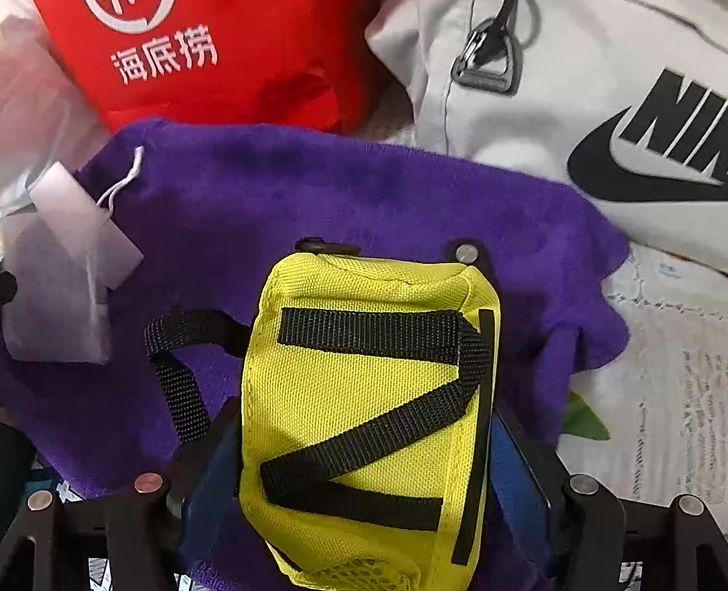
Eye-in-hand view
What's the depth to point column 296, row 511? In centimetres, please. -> 9.2 cm
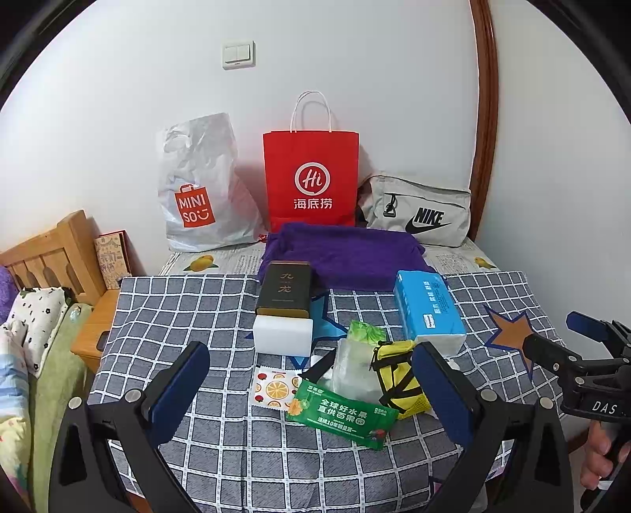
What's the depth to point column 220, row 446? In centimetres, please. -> 22.0 cm
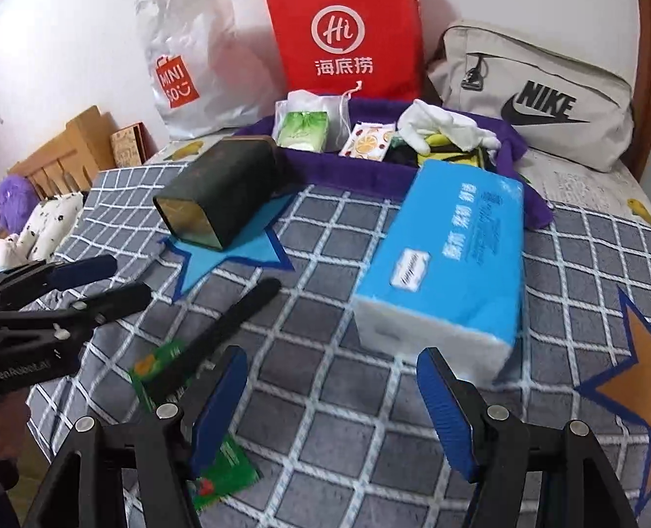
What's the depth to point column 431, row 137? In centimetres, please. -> 31.7 cm
